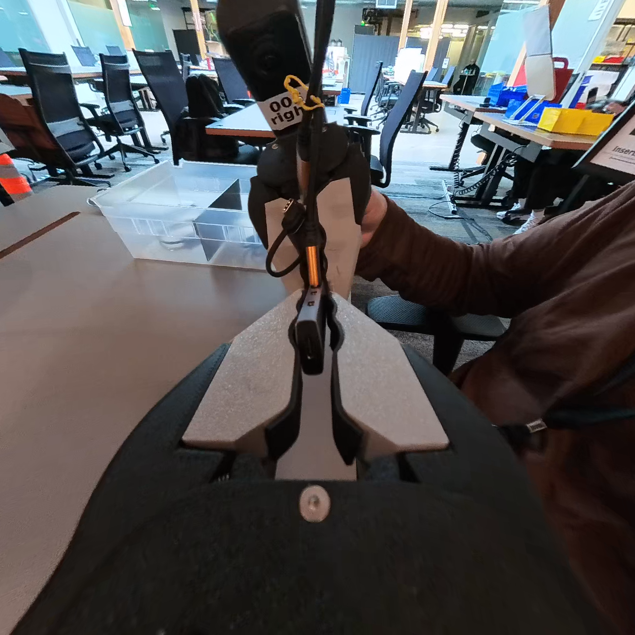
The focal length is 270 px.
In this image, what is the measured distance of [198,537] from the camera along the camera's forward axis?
0.04 meters

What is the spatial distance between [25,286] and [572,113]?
2.44m

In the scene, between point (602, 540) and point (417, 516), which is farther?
point (602, 540)

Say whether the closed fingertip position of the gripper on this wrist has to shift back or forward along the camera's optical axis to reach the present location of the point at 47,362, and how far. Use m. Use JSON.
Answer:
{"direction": "forward", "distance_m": 0.146}

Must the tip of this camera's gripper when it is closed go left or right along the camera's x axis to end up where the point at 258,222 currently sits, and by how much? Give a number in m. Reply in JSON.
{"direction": "left", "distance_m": 0.043}

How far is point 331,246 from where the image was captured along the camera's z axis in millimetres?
169

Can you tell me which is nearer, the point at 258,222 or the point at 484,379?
the point at 258,222

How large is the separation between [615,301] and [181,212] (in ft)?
1.63

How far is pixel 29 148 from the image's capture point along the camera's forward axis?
1978mm

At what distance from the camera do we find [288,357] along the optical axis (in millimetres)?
90

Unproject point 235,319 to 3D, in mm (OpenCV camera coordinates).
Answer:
(-110, 3, 356)

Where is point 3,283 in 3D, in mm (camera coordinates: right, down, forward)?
(-469, -51, 397)

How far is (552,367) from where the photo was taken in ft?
0.86

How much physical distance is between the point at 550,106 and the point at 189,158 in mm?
2476

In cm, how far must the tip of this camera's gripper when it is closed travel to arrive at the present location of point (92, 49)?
792.9

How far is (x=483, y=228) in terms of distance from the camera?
232.6 cm

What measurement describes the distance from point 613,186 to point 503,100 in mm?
1318

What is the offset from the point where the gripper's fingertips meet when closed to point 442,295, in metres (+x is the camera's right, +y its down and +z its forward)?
(0.183, -0.017, 0.239)

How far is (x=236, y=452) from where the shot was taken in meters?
0.06

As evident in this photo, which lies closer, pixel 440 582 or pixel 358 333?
pixel 440 582

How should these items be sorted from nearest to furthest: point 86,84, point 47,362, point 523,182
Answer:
point 47,362, point 523,182, point 86,84

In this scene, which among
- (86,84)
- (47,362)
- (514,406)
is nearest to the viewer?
(514,406)

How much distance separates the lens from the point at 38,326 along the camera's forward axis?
1.103 ft

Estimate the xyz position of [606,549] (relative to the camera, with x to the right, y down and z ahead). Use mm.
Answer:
(206, 165, 190)

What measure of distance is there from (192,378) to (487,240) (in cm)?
259.2

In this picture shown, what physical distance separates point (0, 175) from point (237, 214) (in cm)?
174.3

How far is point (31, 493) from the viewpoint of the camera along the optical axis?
0.21m
